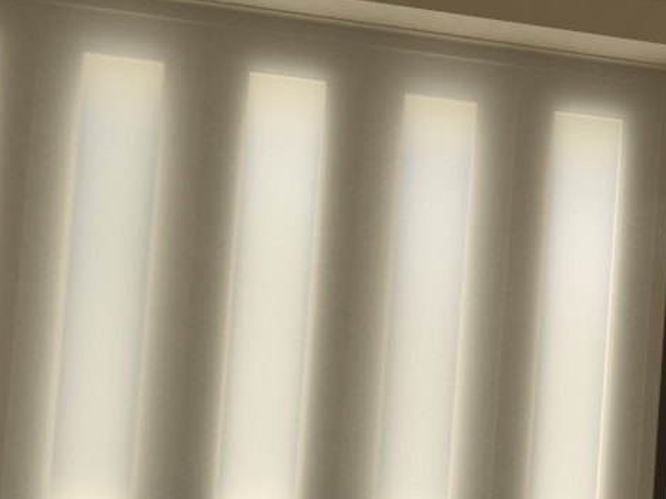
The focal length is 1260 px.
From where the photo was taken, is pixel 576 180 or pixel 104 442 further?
pixel 576 180

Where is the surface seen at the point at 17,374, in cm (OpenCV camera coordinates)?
(-103, 41, 426)

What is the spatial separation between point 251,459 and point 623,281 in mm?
1497

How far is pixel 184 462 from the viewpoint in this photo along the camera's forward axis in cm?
430

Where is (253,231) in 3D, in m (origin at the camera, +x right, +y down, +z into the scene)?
(-0.27, -0.06, 4.41)

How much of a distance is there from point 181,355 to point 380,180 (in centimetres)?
92

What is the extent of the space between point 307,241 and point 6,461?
1232mm

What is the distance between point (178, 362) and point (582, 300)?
1.46 metres

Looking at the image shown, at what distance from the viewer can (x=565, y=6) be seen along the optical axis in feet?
14.3

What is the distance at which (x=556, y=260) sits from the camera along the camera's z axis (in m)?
4.55

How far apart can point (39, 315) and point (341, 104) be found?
4.10ft

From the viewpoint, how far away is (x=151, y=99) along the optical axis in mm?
4415

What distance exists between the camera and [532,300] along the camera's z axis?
14.8 ft

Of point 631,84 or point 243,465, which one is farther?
point 631,84

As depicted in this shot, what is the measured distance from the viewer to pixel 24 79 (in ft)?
14.3

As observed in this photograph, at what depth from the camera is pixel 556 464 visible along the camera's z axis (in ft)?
14.7

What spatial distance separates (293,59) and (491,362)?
127cm

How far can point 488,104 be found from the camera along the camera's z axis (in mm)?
4582

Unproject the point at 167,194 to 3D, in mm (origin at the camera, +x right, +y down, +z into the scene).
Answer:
(-553, -181, 4388)

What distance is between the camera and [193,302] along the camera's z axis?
436 cm
